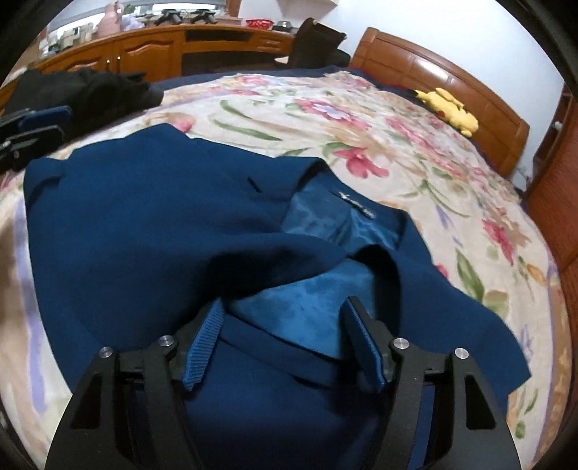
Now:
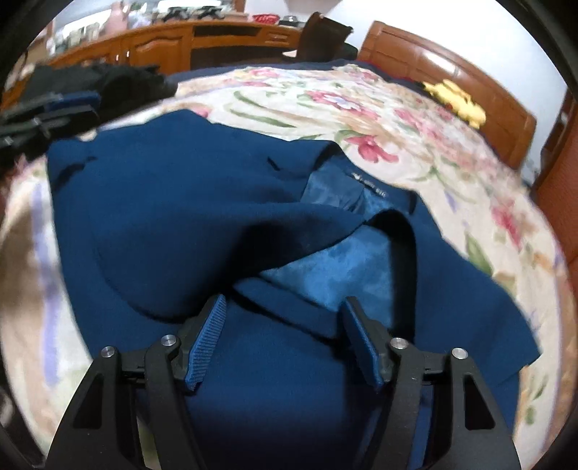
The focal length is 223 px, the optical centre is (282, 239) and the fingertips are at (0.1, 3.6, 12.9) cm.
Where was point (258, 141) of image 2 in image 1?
[238, 159]
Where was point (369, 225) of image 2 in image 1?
[351, 258]
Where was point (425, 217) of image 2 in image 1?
[413, 243]
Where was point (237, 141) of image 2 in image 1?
[215, 160]
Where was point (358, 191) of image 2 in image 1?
[344, 212]
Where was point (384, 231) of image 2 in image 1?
[367, 266]
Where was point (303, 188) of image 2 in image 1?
[284, 212]
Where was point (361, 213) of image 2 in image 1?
[346, 239]
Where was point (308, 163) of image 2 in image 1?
[291, 185]
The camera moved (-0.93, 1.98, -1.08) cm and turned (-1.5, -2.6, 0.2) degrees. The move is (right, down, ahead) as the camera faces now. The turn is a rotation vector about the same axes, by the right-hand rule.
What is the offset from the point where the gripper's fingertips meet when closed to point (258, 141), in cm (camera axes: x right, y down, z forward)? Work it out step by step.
In image 1: (238, 159)
Lens distortion: too large to triangulate
Estimated depth ≈ 24.0 cm
Right of the camera ≈ -2.7 cm
Down from the camera ≈ -11.4 cm
From the fingertips = (right, down, depth) - fingertips = (-2.7, -11.4, 24.0) - (0.1, 3.6, 12.9) = (-2.8, -15.0, 11.1) cm
Between the fingers? no
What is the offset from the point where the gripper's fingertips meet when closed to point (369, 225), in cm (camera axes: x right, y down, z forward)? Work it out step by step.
In image 1: (351, 258)
Lens distortion: too large to triangulate
Estimated depth ≈ 14.9 cm
Right of the camera ≈ 6.1 cm
Down from the camera ≈ -1.0 cm
From the fingertips = (right, down, depth) - fingertips = (6.1, -1.0, 14.9) - (0.1, 3.6, 12.9) = (6.0, -4.6, 2.0) cm
Between the fingers? no
